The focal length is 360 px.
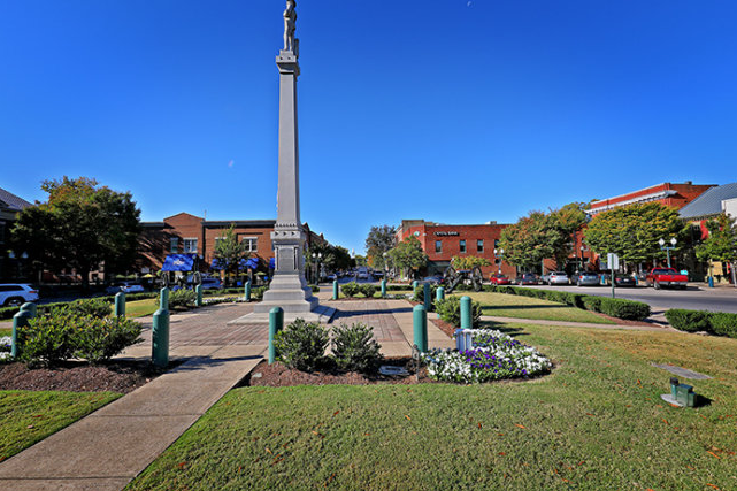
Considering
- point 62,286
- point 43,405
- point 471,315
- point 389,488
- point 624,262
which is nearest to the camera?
point 389,488

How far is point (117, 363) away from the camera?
6.74 m

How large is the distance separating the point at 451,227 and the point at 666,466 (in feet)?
194

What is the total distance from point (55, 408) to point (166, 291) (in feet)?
41.1

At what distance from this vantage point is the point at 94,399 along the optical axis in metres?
5.12

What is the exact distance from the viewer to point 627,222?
146 feet

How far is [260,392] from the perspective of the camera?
5.36 meters

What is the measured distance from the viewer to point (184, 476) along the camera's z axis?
10.2 feet

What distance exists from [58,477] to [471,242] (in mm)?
60997

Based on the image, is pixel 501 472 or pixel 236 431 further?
pixel 236 431

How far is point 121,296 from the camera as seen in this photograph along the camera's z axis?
12963 mm

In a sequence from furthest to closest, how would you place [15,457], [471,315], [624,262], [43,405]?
[624,262], [471,315], [43,405], [15,457]

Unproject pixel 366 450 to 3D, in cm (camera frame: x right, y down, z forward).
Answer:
(-2, 207, 358)

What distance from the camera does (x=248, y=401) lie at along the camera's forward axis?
16.2 feet

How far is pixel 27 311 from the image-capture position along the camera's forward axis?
7.25m

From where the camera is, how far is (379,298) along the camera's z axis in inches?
899

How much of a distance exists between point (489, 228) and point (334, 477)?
61577 millimetres

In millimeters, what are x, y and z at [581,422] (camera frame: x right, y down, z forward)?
(2506, 2096, 4218)

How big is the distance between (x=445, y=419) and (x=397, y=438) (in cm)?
81

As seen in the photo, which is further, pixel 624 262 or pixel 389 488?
pixel 624 262

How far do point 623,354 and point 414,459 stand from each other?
657cm

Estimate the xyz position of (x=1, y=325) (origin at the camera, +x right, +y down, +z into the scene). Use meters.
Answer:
(-13.14, 2.91, 12.71)

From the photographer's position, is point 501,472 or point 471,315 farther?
point 471,315
